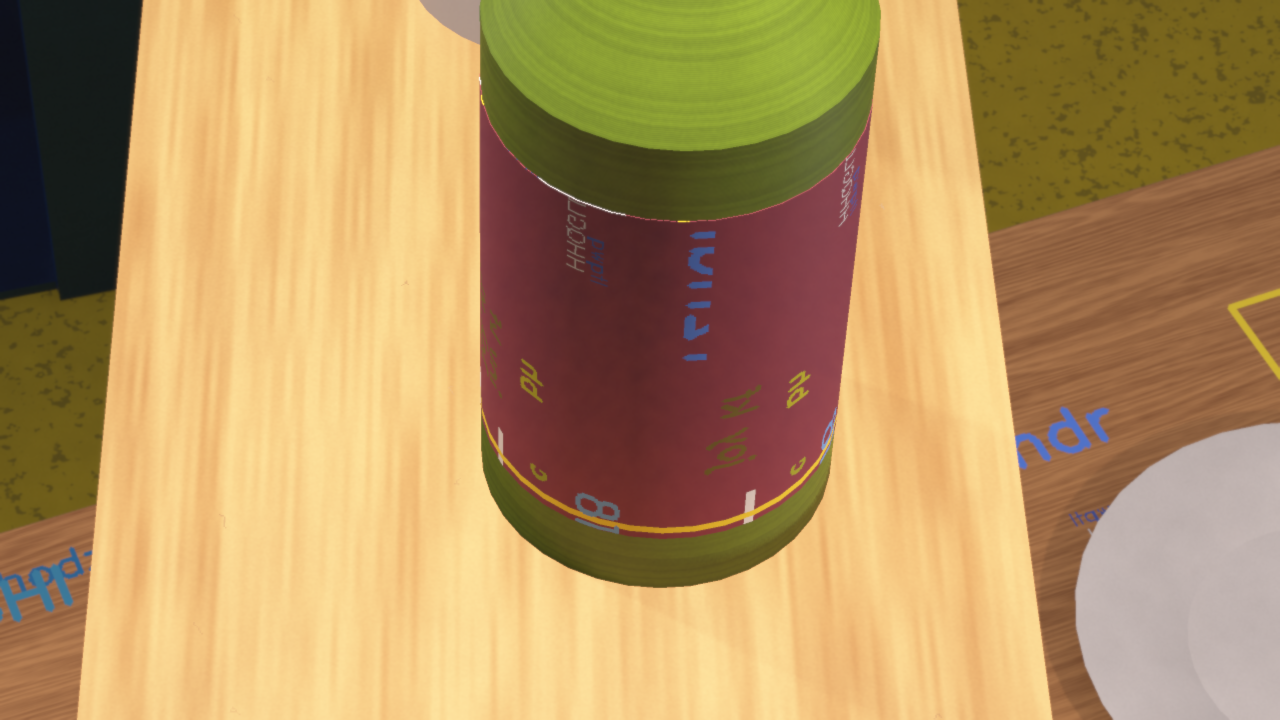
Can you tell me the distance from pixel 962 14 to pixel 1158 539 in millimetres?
1600

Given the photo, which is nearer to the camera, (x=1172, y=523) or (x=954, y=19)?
(x=954, y=19)

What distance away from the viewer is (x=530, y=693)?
0.642m

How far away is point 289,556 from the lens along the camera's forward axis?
2.169ft

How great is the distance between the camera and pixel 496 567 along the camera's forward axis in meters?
0.661

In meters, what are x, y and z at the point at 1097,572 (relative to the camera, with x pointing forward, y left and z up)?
(1.294, -0.169, -0.079)

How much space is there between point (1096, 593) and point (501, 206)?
2.350 ft

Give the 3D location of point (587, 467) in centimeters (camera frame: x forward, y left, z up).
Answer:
(63.7, 1.0, -2.0)

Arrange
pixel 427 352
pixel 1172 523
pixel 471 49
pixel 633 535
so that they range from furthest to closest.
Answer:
pixel 1172 523
pixel 471 49
pixel 427 352
pixel 633 535

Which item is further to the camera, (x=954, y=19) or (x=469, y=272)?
(x=954, y=19)

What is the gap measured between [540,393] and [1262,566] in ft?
2.394

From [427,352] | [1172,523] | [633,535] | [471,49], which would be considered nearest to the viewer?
[633,535]

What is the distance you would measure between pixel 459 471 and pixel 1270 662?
667 millimetres

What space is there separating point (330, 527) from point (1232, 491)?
71.9 centimetres

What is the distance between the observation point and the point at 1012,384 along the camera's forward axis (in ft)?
4.503

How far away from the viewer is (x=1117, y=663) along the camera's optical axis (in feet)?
4.159

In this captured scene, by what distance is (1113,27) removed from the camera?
2.864 m

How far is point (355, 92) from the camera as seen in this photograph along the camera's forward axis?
0.744 metres

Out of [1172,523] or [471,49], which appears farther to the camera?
[1172,523]

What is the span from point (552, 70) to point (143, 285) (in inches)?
6.28

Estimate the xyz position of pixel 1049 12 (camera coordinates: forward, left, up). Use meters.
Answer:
(2.873, -0.336, 0.286)

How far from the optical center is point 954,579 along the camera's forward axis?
0.663 metres

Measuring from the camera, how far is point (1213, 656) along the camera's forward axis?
4.207ft
